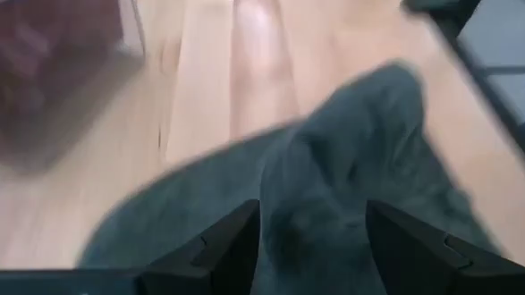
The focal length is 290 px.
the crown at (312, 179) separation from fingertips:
56 mm.
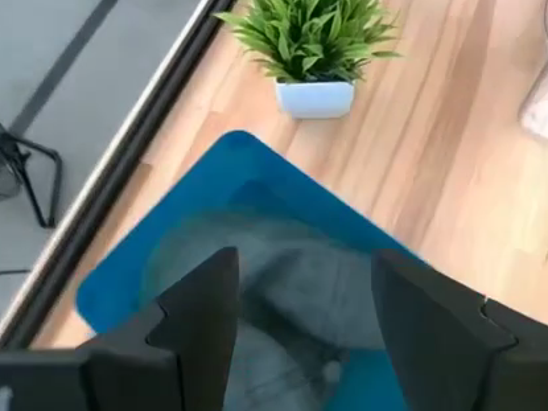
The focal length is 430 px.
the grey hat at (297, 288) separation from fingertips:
200 mm.
